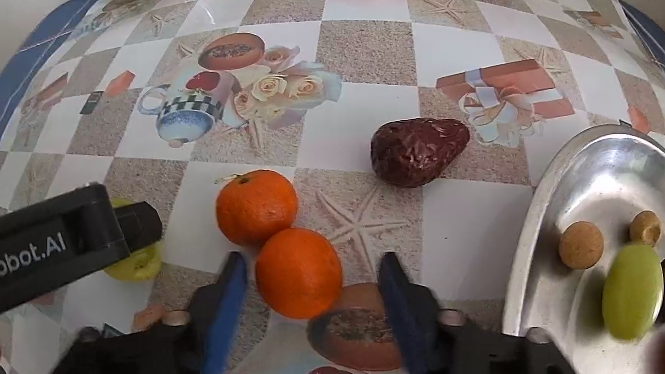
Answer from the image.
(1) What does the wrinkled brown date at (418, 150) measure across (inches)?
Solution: About 1.2 inches
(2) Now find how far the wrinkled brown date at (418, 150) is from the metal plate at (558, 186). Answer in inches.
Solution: About 2.9 inches
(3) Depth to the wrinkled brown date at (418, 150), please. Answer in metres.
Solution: About 0.128 metres
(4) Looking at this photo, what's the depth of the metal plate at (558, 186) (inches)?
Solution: About 4.3 inches
